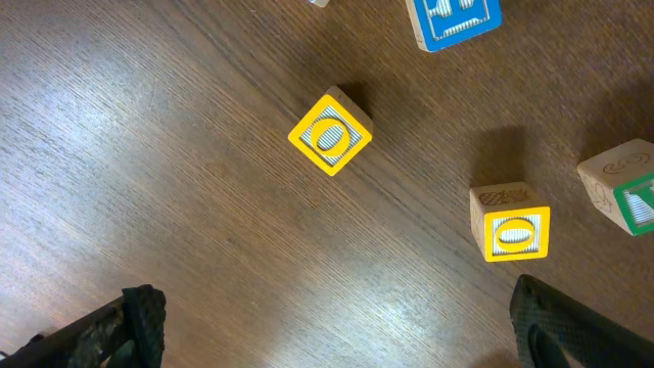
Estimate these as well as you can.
Are you pointing at the yellow-faced cube @ (x=330, y=134) closely enough that the miss is under 1 cm? No.
Question for the scene: gripper goes 4.3 cm ahead in its facing direction — is the yellow-faced cube @ (x=330, y=134) still beyond it? Yes.
